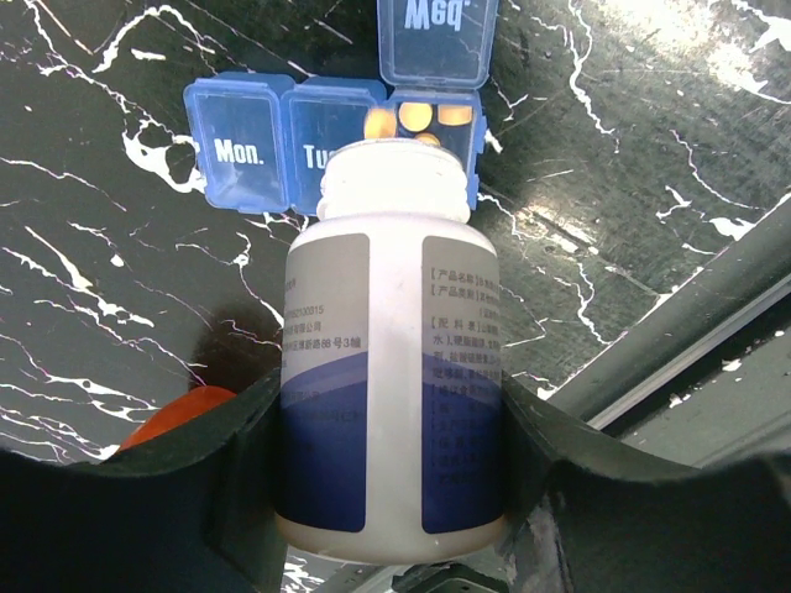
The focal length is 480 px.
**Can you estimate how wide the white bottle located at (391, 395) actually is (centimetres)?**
4.5 cm.

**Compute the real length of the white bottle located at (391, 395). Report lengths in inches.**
3.2 in.

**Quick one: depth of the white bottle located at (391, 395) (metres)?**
0.088 m.

